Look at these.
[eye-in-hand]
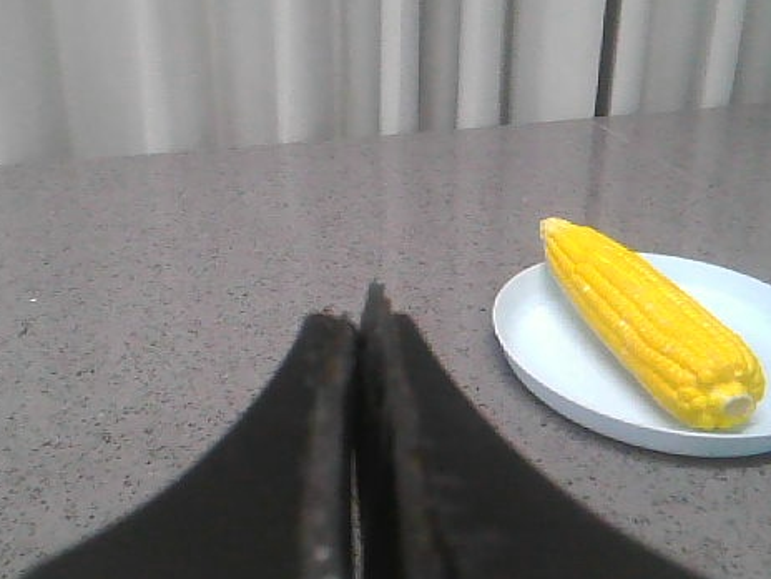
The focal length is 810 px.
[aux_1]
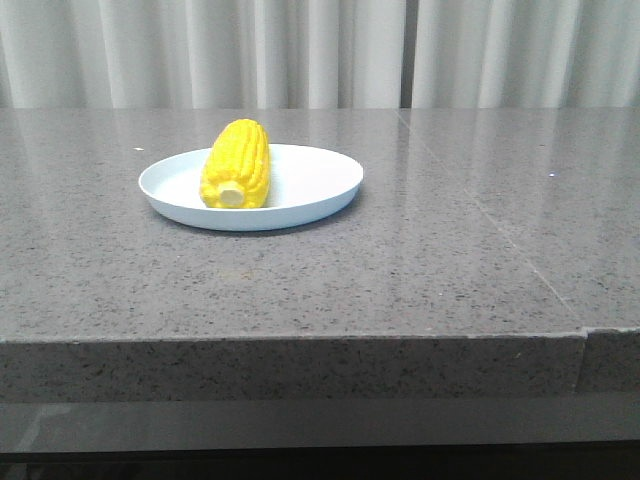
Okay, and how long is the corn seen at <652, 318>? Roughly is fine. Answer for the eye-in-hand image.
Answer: Roughly 155 mm at its longest.
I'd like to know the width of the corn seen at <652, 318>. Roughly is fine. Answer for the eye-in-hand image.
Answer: 51 mm or so.
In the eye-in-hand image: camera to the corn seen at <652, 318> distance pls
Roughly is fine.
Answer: I'd say 417 mm.
